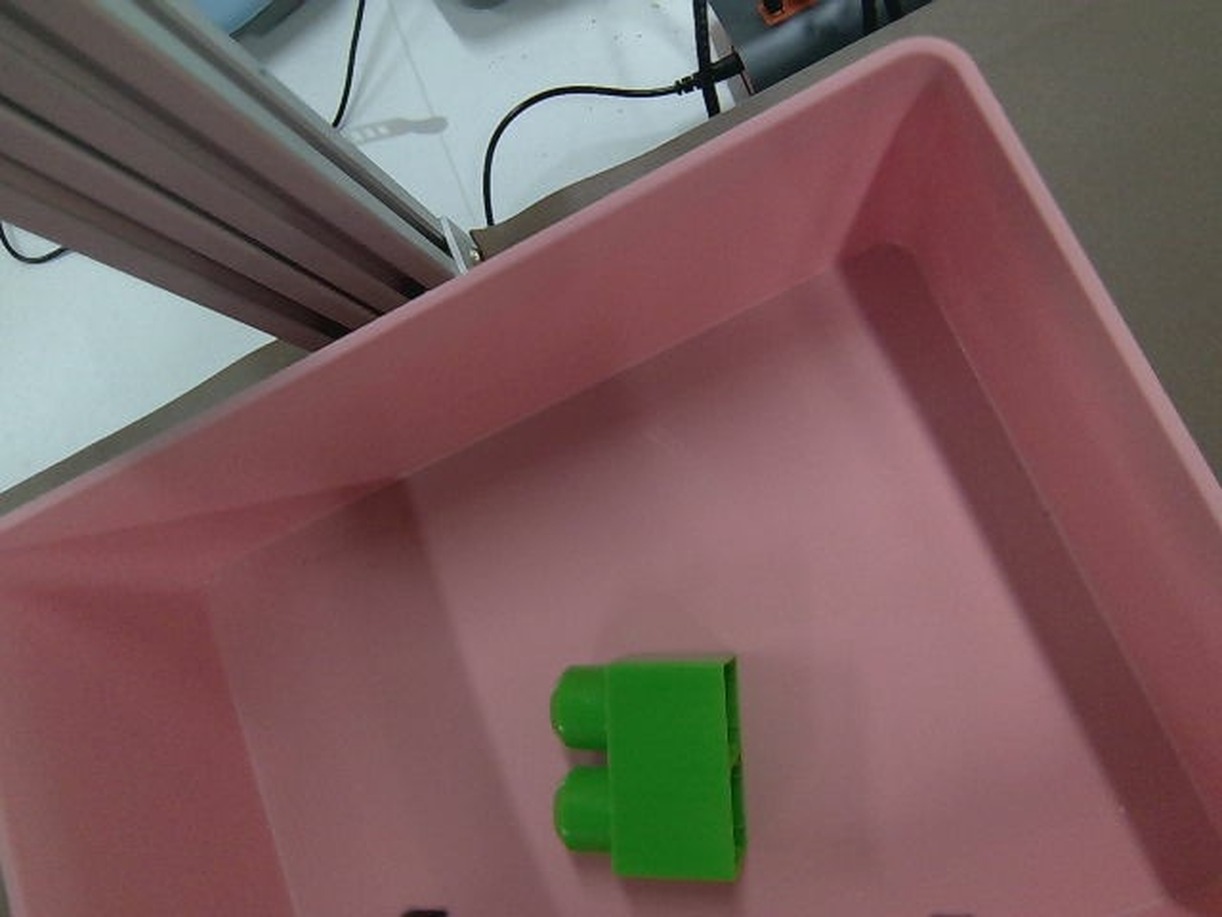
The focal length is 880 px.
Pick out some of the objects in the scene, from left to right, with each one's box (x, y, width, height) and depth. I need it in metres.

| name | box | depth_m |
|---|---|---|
| pink plastic bin | [0, 40, 1222, 877] | 0.300 |
| black cable | [481, 53, 262, 174] | 0.417 |
| green toy block | [552, 655, 195, 226] | 0.265 |

